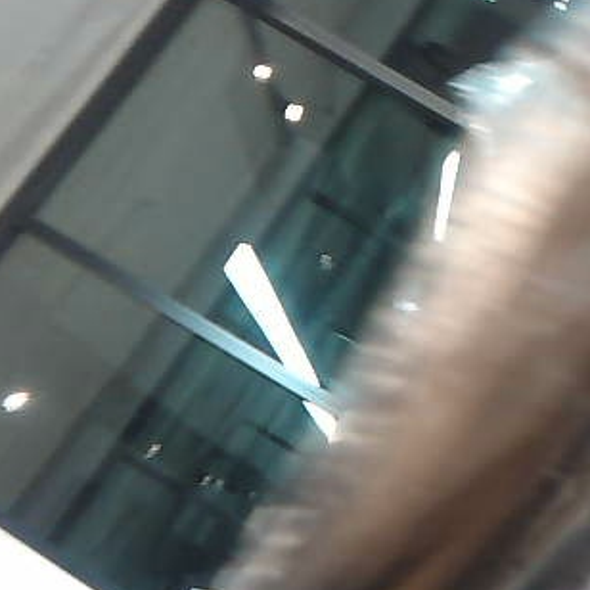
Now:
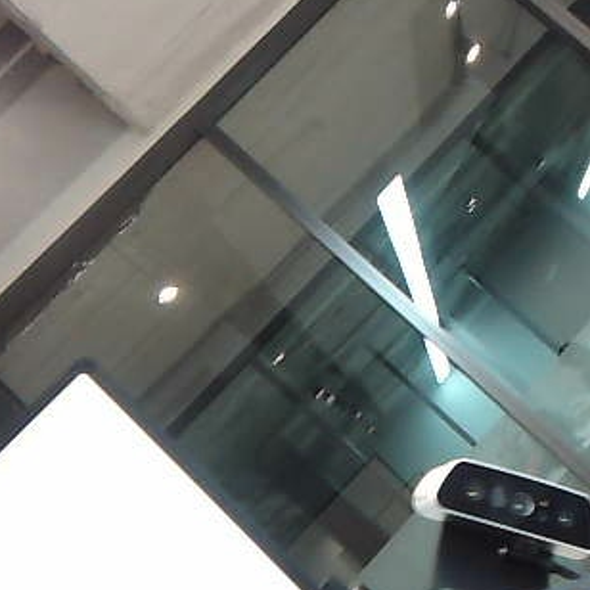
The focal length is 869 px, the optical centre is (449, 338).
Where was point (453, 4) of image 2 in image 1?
[263, 68]
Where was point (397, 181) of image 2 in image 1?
[244, 248]
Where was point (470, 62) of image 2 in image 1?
[293, 122]
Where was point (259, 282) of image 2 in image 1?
[116, 374]
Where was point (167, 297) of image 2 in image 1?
[16, 405]
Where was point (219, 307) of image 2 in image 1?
[75, 406]
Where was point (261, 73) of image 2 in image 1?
[78, 160]
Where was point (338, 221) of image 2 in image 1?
[189, 297]
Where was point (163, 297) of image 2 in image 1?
[11, 406]
